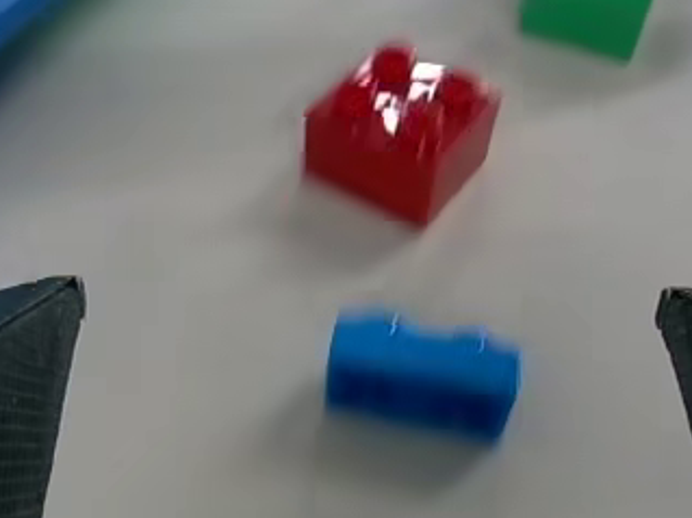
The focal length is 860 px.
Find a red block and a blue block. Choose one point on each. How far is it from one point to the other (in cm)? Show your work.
Red block: at (398, 135), depth ≈ 17.8 cm
Blue block: at (393, 369), depth ≈ 14.3 cm
Gap across the image ≈ 4.4 cm
Depth gap = 17.8 − 14.3 = 3.5 cm
Total distance = √(gap across the image² + depth gap²) = √(4.4² + 3.5²) = 5.6 cm
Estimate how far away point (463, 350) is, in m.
0.14
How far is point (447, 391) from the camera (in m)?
0.14
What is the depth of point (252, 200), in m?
0.19
